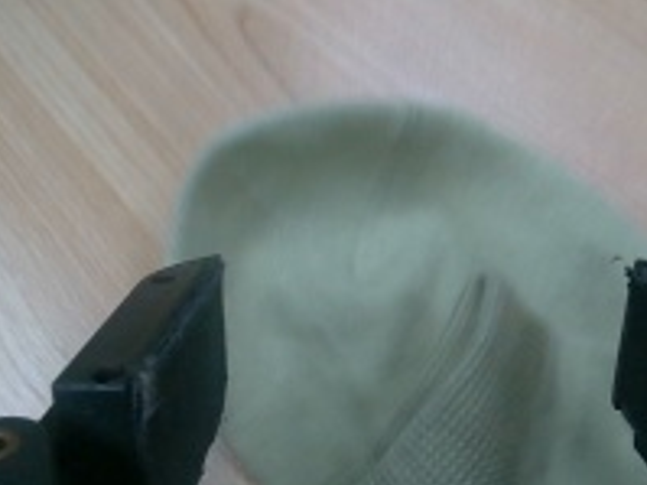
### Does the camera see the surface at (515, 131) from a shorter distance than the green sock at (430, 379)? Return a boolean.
False

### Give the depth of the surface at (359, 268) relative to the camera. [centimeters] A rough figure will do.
12 cm.

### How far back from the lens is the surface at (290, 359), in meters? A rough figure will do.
0.12 m.

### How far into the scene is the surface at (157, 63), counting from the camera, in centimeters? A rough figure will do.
15 cm.

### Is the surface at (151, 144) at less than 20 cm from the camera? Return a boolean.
True

